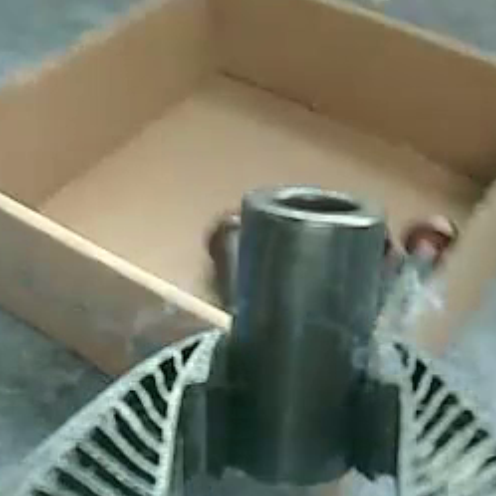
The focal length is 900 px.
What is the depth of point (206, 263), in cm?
30.3
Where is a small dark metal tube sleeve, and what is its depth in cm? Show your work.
Pixel: (309, 261)
Edge pixels: (289, 483), (317, 189)
Apparent size = sqrt((317 - 289)^2 + (483 - 189)^2) = 295 px
Real size ≈ 3.7 cm
Distance = focal length * real size / apparent size = 900 * 3.7 / 295 = 11.3 cm
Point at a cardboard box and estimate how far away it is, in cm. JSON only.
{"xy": [70, 194], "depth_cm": 32.5}
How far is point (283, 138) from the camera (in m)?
0.356
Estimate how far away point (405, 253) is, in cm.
29.6
